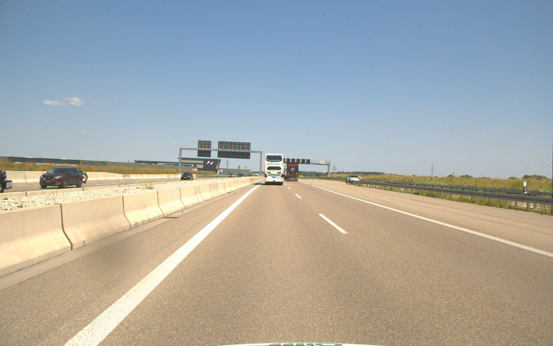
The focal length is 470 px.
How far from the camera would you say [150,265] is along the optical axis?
299 inches

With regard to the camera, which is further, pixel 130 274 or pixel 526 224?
pixel 526 224

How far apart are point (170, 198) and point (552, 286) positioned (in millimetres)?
13607

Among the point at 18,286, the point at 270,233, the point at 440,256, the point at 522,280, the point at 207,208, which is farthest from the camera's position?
the point at 207,208

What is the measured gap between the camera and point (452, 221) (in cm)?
1576

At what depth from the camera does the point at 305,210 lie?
19.3m

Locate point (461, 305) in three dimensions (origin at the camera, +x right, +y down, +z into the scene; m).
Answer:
(2.14, 1.53, 5.52)

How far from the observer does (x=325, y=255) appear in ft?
29.0

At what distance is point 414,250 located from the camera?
9470 millimetres

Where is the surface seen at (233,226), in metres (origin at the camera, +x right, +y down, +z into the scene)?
(-1.37, 1.55, 13.50)

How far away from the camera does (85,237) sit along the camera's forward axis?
9523 millimetres

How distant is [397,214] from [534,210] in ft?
24.9

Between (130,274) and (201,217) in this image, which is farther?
(201,217)

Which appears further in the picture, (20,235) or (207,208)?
(207,208)

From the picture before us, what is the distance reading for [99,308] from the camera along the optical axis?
517cm

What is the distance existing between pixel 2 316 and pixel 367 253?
6.31m

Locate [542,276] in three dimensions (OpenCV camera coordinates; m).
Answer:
(4.05, 1.56, 7.19)

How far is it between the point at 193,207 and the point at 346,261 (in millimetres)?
13383

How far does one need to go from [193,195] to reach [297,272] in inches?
614

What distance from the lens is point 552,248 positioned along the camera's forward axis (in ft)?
32.6

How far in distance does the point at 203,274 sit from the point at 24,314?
262cm

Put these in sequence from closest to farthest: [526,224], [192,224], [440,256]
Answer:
[440,256], [192,224], [526,224]

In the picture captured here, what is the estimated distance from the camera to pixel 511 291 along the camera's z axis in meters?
6.23
